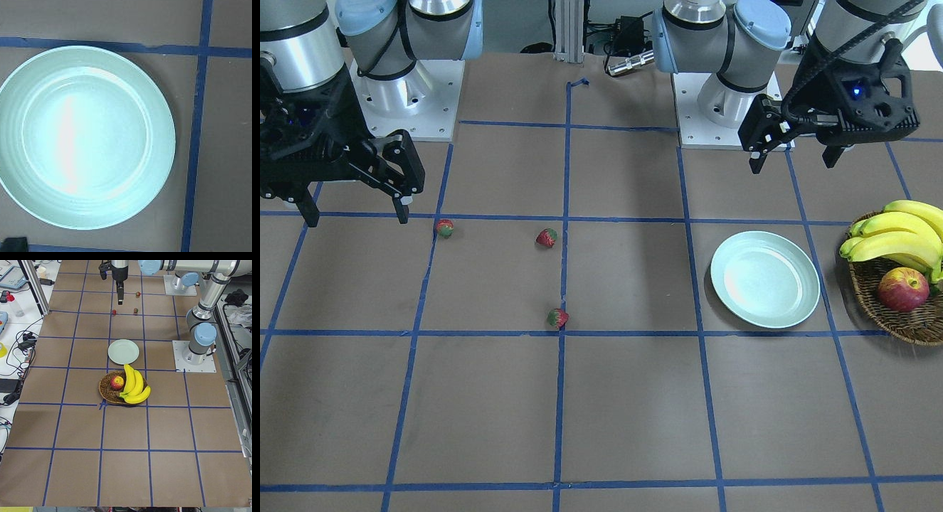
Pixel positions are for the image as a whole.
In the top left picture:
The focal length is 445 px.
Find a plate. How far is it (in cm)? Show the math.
Pixel: (82, 135)
Edges: (81, 46), (81, 230)
Apparent span = 230 - 46 = 184 px
Real span ~ 19.8 cm
Distance = focal length * real span / apparent span = 445 * 19.8 / 184 = 47.9 cm
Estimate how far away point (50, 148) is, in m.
0.49
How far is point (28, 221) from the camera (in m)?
0.52
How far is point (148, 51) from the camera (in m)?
0.47
